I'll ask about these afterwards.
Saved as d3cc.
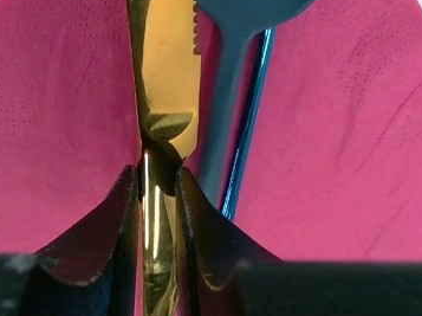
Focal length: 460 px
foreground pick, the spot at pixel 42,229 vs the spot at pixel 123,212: spot at pixel 123,212
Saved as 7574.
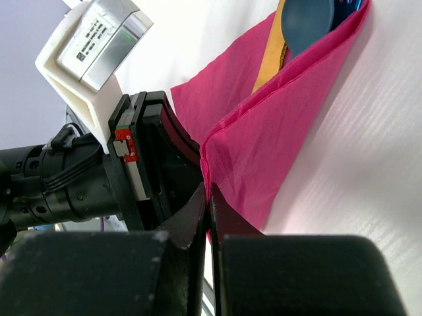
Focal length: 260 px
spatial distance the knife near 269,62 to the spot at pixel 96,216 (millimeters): 171
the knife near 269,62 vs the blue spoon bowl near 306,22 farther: knife
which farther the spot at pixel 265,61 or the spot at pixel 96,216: spot at pixel 265,61
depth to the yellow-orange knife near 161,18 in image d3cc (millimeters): 116
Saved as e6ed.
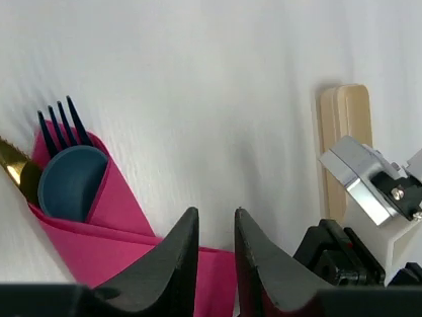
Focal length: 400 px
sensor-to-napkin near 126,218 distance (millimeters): 231
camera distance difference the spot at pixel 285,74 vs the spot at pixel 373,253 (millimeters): 98
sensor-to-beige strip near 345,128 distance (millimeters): 331
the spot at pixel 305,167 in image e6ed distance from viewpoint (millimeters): 333
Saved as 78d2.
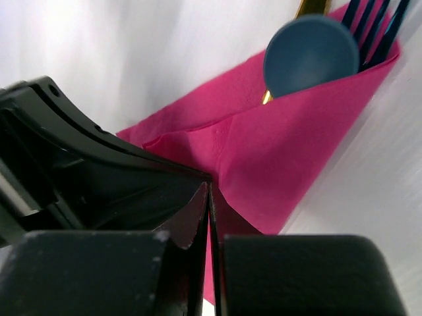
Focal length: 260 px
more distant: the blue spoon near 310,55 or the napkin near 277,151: napkin
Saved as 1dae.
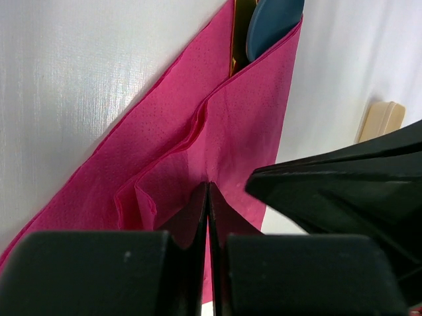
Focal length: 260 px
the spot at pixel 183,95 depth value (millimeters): 123
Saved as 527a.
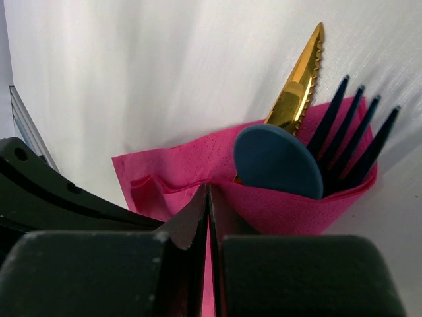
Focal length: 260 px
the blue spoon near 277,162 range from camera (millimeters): 106
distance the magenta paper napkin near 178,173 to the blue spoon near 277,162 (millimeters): 82
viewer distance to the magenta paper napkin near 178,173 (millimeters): 172
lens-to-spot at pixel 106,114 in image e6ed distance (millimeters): 227
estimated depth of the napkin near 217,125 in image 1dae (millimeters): 140
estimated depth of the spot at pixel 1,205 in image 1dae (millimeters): 92
